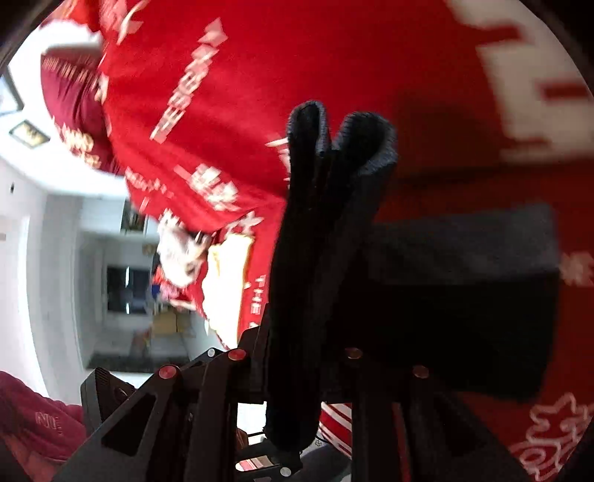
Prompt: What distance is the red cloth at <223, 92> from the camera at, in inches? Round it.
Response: It's 11 in away.

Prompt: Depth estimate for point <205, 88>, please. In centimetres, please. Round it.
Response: Somewhere near 29 cm.

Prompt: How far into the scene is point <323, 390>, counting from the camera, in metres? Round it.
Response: Point <323, 390> sits about 0.07 m away.

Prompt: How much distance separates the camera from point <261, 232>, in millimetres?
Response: Estimated at 617 mm.

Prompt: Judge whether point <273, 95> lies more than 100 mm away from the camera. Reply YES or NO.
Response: YES

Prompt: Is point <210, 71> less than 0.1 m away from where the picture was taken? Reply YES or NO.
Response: NO

